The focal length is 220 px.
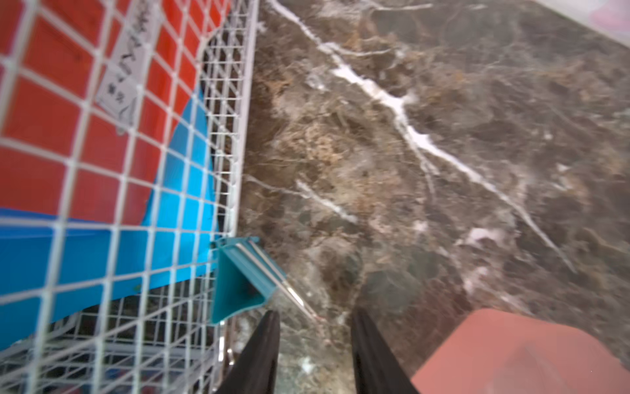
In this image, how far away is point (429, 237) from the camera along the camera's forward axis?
142mm

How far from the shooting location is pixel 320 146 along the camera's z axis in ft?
0.502

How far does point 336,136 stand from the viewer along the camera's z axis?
0.504ft

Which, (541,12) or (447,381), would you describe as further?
(541,12)

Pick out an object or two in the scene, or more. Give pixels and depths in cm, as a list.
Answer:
- dusty-pink storage box (518, 351): 13.0 cm

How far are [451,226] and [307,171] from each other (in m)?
0.100

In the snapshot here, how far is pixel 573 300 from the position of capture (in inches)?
5.27

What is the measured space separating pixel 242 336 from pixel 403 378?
0.351 ft

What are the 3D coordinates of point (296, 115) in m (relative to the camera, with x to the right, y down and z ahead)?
(-0.012, -0.055, 0.157)

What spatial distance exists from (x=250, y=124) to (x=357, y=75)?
0.084 meters

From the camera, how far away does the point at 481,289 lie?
13.6 cm

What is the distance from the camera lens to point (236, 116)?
0.152 metres

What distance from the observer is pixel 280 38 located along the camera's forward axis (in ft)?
0.546

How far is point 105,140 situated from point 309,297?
5.21 inches

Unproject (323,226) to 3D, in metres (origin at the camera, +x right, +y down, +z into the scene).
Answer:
(0.007, 0.018, 0.145)

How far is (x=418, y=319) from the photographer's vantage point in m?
0.135

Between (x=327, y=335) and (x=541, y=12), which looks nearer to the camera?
(x=327, y=335)
